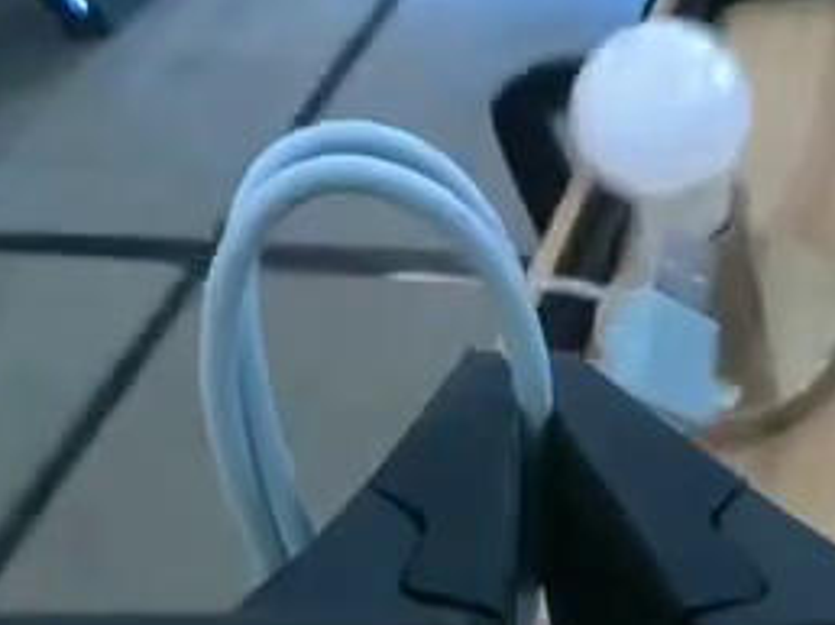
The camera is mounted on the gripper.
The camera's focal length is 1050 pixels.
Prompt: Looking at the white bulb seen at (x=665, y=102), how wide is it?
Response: 5.6 cm

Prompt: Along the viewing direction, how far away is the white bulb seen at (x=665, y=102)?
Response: 32.9 cm

